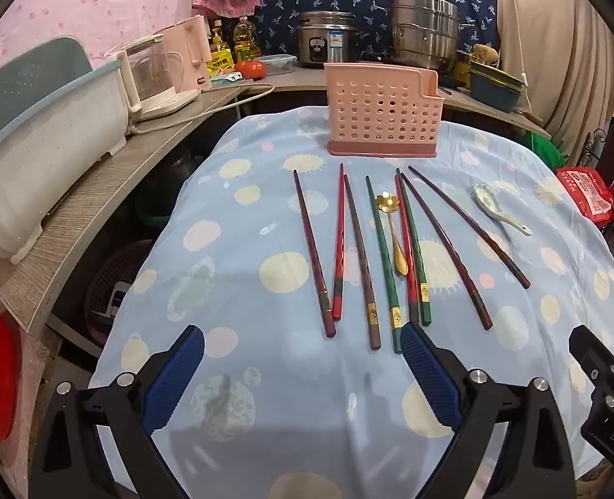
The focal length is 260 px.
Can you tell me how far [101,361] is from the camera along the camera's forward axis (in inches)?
6.86

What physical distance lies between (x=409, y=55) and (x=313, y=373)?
1.001 meters

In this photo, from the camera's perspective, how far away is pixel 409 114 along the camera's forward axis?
323 millimetres

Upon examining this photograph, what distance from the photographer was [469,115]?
665mm

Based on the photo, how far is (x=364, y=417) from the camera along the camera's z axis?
14.7 centimetres

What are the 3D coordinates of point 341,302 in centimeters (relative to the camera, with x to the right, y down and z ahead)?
(3.0, 4.5, 21.1)

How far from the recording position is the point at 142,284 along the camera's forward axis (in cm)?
23.1

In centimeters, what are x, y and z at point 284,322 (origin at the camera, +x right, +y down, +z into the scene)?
(-1.8, 6.0, 20.4)

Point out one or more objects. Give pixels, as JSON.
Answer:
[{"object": "black housing", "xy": [612, 434]}]

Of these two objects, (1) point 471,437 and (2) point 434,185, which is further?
(2) point 434,185

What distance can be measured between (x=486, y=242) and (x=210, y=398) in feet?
1.052

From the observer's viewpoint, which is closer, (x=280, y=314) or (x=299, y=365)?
(x=299, y=365)

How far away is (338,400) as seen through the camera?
0.157 meters

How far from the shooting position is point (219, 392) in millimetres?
161

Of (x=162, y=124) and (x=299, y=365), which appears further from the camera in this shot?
(x=162, y=124)

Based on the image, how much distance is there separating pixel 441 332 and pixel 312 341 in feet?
0.362

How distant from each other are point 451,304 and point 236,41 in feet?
3.845

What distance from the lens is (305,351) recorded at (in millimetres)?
186
